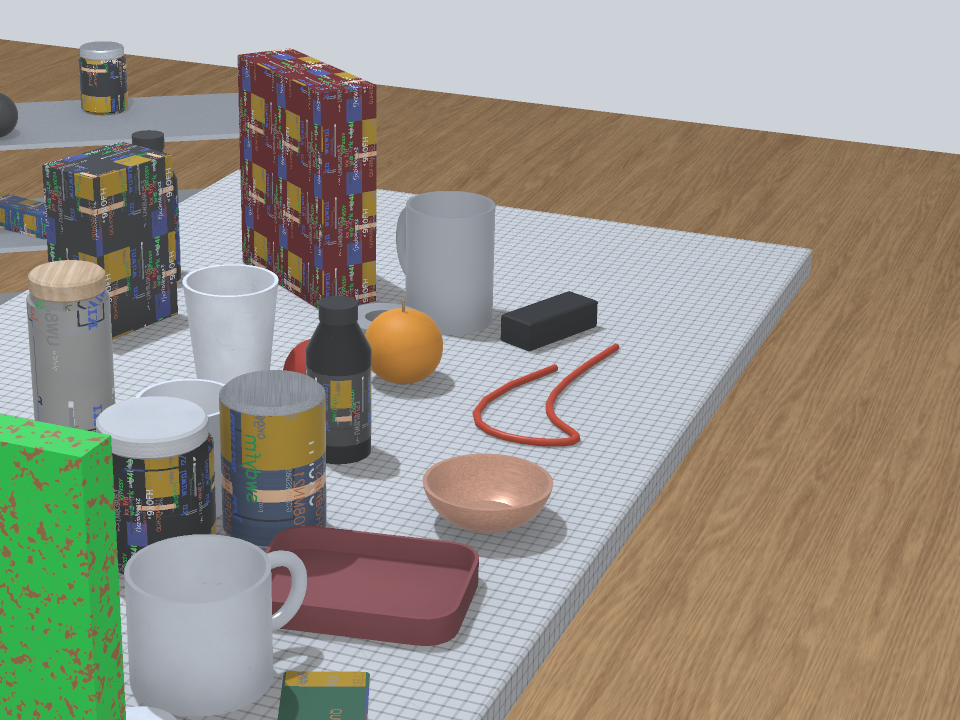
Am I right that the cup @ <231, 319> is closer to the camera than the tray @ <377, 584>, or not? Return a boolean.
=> False
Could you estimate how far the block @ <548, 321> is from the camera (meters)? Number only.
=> 1.8
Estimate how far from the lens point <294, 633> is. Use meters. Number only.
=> 1.3
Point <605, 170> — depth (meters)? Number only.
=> 5.5
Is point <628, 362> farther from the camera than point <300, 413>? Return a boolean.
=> True
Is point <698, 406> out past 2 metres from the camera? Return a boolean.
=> False
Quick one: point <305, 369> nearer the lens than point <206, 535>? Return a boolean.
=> False
